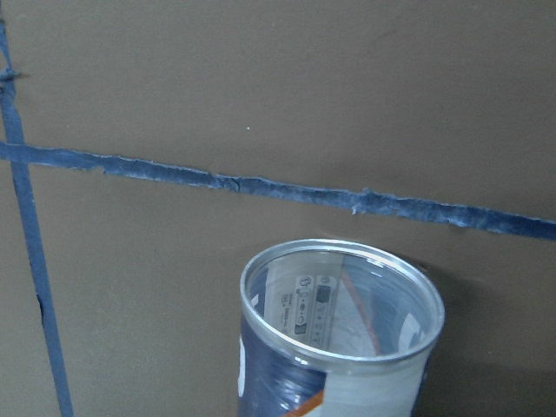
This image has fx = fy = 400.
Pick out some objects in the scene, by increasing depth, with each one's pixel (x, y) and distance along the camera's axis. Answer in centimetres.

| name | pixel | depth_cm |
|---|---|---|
| blue tape | [368, 201] | 17.6 |
| clear plastic container | [343, 328] | 19.3 |
| blue tape | [23, 186] | 20.7 |

